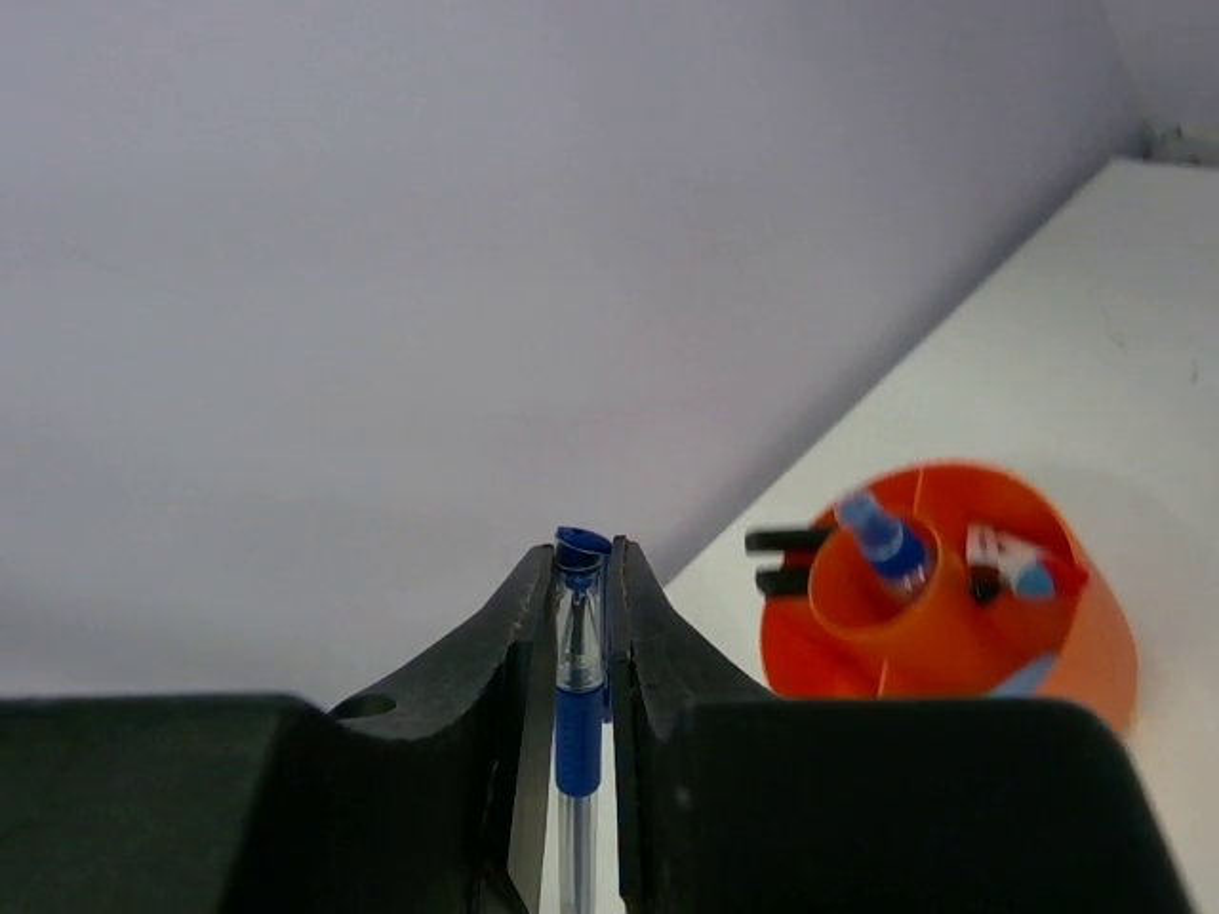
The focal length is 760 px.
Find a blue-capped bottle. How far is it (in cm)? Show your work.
Location: (896, 551)
Endpoints: (853, 492), (923, 590)
Span in the image = √((923 − 853)² + (590 − 492)²) = 120 px
Physical span ≈ 5.0 cm
Depth = focal length × physical span / span in the image = 760 × 5.0 / 120 = 31.7 cm
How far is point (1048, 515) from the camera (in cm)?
29.9
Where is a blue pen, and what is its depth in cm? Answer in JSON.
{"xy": [581, 551], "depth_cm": 14.0}
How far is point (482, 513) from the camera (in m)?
0.568
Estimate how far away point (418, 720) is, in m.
0.066
